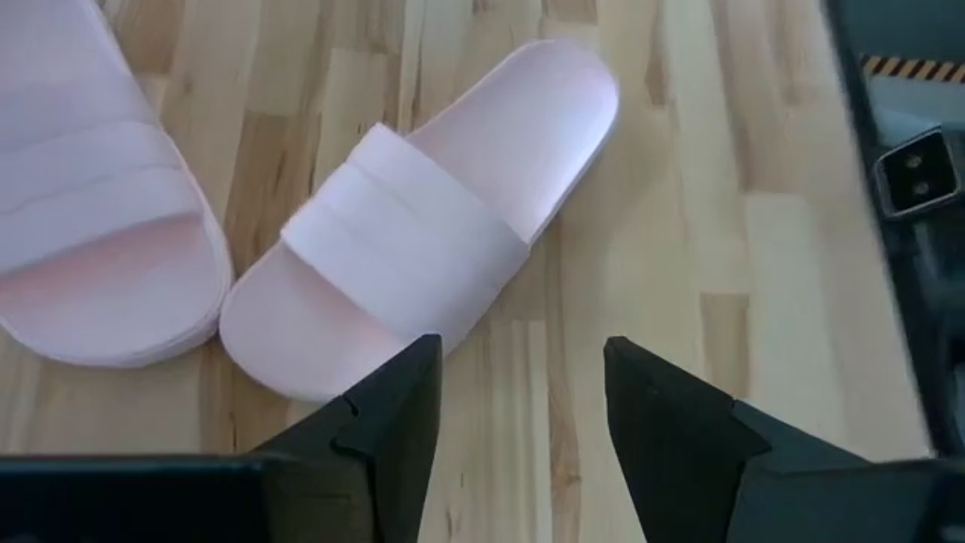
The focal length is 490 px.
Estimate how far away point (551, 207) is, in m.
0.265
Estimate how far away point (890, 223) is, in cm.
31.6
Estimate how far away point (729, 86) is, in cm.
34.1
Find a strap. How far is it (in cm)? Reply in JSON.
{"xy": [386, 157], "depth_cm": 21.6}
